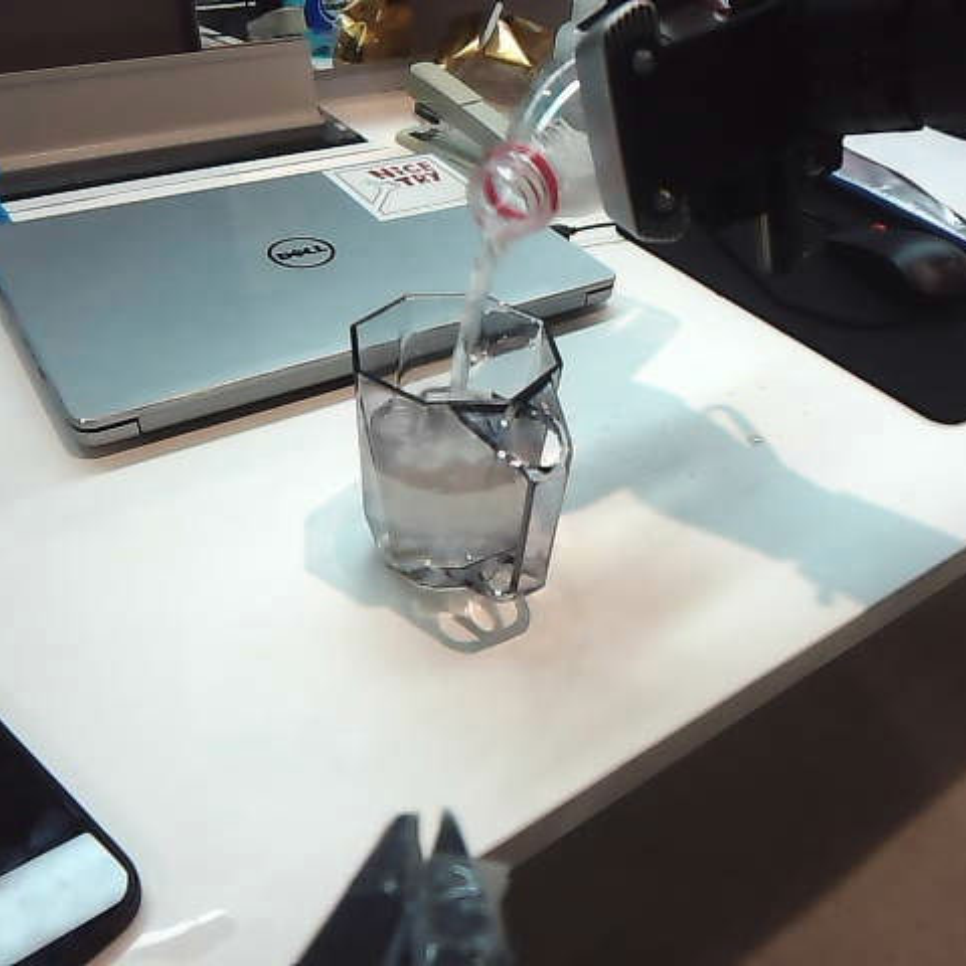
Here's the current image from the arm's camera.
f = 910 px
tool tip to the bottle at x=534, y=180, in tool frame
Report lengths in m. Answer in JSON. Positive means right and down and forward.

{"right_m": 0.014, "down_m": -0.017, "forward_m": 0.274}

